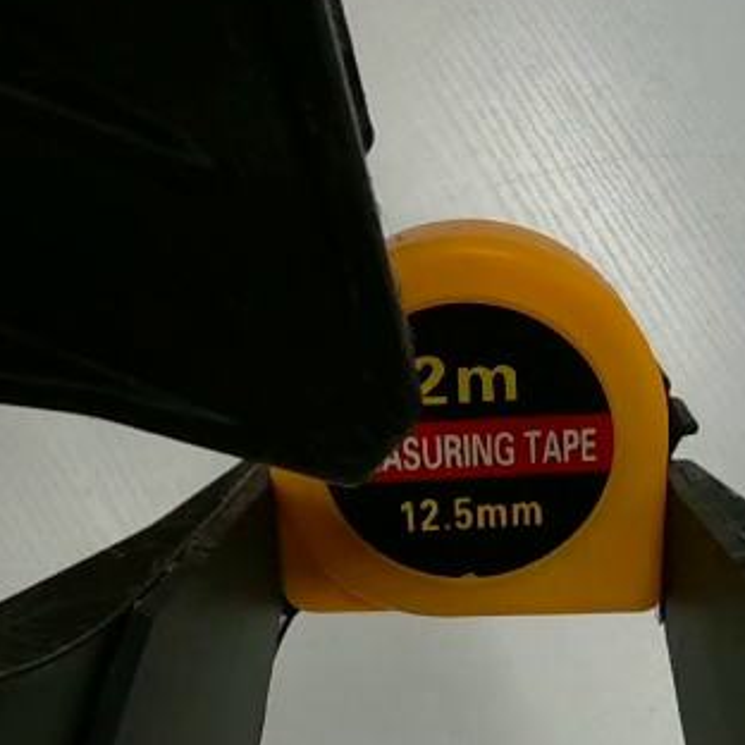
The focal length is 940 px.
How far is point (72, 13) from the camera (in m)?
0.062
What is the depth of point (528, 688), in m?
0.343
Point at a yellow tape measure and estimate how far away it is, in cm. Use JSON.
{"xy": [516, 505], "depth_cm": 12.9}
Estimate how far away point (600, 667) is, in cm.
34.3
